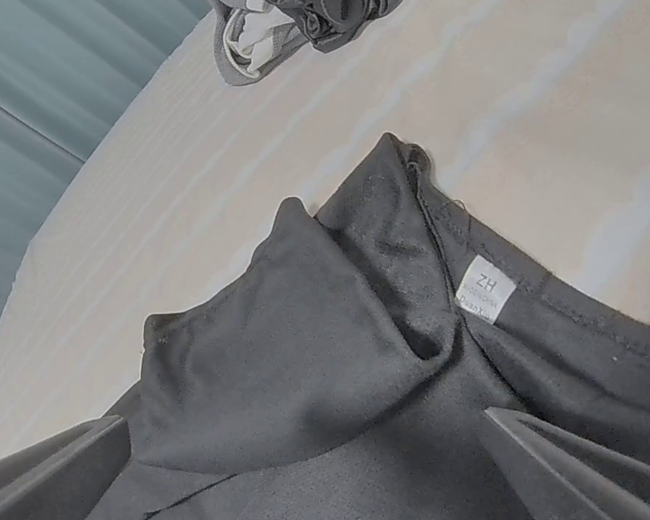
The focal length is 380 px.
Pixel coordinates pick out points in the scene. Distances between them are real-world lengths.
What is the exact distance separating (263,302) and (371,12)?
256mm

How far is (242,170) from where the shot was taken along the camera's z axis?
308mm

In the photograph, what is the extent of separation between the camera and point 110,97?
1.333m

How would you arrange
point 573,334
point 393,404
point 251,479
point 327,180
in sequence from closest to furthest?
point 573,334 < point 393,404 < point 251,479 < point 327,180

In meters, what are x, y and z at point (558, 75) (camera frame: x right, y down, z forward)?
(0.112, -0.085, 0.155)

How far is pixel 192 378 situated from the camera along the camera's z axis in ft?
0.691

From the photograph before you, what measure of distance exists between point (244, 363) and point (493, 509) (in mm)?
134

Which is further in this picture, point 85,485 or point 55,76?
point 55,76

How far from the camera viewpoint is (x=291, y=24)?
0.332 m

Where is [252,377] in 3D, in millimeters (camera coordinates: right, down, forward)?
(-35, 58, 185)

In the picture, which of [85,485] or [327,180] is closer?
[85,485]

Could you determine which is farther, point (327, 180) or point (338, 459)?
point (327, 180)

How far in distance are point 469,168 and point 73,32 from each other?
1.612m

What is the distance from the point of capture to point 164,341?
9.37 inches

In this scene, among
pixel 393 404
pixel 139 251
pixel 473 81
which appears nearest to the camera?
pixel 393 404

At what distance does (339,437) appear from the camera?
0.142 m

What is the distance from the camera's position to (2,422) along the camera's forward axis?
1.629 ft

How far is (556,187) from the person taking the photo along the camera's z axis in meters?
0.137

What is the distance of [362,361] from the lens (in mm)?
148

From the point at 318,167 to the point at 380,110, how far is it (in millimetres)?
54

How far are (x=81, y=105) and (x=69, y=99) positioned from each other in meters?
0.056

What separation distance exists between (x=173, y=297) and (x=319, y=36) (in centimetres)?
25.4

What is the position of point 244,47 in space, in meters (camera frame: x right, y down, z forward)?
(-0.083, -0.225, 0.365)
